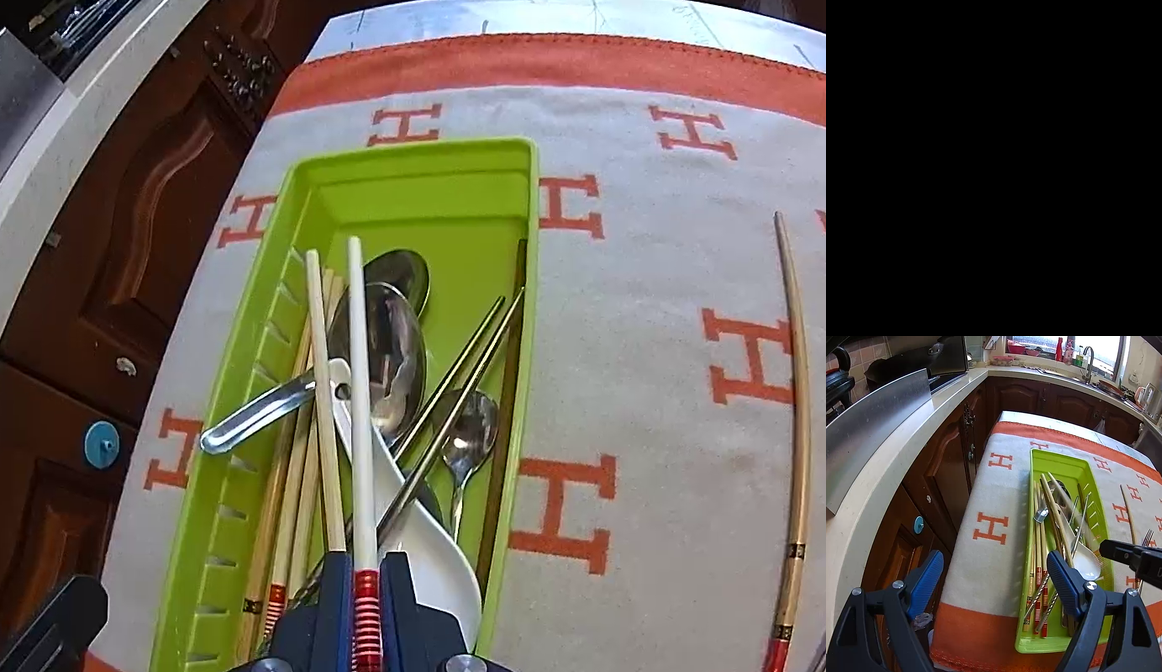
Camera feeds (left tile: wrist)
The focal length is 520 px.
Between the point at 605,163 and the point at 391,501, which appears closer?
the point at 391,501

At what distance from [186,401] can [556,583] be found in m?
0.20

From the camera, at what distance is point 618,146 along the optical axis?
26.3 cm

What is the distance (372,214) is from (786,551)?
0.25 metres

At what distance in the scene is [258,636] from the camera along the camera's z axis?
178mm

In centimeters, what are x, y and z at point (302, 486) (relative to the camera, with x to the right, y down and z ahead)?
(-4.6, 6.2, 20.4)

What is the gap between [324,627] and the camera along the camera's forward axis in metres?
0.08

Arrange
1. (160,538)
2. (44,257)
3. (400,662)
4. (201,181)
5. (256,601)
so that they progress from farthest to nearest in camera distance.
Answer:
(201,181) → (44,257) → (160,538) → (256,601) → (400,662)

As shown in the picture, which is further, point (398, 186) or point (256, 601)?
point (398, 186)

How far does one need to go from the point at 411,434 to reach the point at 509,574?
0.215ft

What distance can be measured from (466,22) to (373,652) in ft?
1.45

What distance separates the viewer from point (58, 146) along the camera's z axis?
287mm

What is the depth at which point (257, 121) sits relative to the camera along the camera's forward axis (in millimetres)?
563

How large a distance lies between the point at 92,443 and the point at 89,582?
0.27m

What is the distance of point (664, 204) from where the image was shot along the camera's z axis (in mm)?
237

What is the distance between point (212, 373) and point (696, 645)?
25.6 cm

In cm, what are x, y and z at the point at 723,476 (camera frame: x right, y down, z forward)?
(12.3, 4.7, 17.0)

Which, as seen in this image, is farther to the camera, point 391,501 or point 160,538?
point 160,538

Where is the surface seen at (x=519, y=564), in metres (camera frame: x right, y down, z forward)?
(0.041, 0.082, 0.174)

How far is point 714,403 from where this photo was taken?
0.18m

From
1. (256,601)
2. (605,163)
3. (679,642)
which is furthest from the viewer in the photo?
(605,163)

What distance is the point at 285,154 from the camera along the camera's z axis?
33.1 centimetres

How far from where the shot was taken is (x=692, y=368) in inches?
7.65
